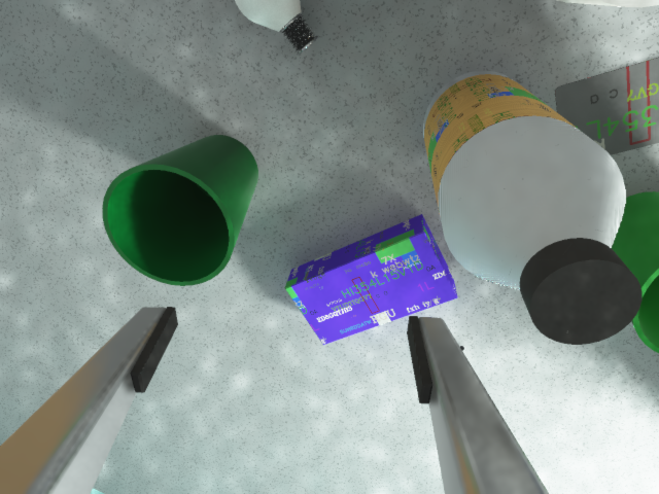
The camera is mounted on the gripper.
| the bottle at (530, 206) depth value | 156mm. |
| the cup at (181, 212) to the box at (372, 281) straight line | 145mm. |
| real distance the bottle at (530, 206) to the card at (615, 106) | 193mm. |
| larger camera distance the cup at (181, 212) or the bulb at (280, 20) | The cup. |
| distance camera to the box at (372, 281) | 344mm. |
